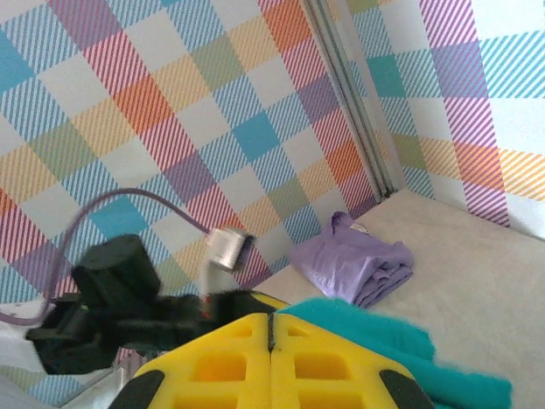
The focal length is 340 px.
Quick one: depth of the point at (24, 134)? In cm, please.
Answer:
Maybe 61.2 centimetres.
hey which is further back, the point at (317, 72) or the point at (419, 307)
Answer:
That's the point at (317, 72).
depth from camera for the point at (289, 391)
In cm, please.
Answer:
Roughly 5.7 centimetres.
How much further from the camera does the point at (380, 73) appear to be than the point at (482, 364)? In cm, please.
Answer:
The point at (380, 73) is farther by 24.5 centimetres.
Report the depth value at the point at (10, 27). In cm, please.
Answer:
Around 56.5 centimetres.
